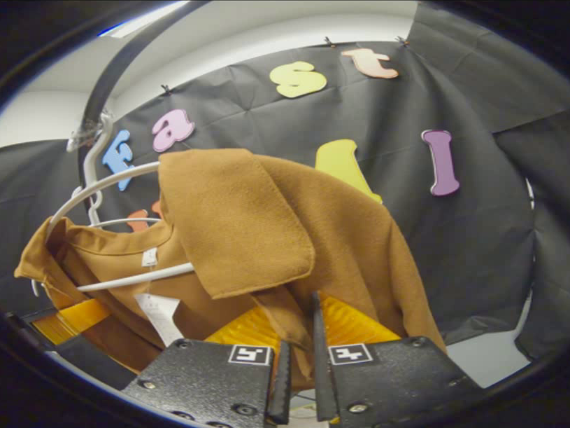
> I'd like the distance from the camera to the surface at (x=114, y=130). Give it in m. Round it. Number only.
1.21
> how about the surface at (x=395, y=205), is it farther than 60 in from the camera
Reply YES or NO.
NO
